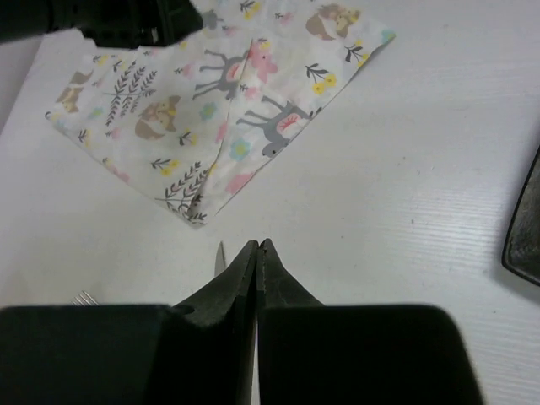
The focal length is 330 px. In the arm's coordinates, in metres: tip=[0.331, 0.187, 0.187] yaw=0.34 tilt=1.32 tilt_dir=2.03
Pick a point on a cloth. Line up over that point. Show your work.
Cloth: at (184, 118)
Spot straight below the gripper: (343, 296)
Gap right in the image ≈ -0.179 m
Gap up in the image ≈ 0.233 m
Image right, in the arm's axes = (cos(yaw), sin(yaw)) = (cos(0.34), sin(0.34)) = (0.943, 0.333)
Image up, in the arm's axes = (-sin(yaw), cos(yaw)) = (-0.333, 0.943)
Move = gap right × image right + gap up × image up = -0.179 × (0.943, 0.333) + 0.233 × (-0.333, 0.943) = (-0.246, 0.160) m
Target = tip + move = (0.331, 0.187) + (-0.246, 0.160) = (0.085, 0.347) m
Length of the move = √((-0.246)² + 0.160²) = 0.293 m
Already lined up (within 0.02 m)? 0.293 ≥ 0.02, so no
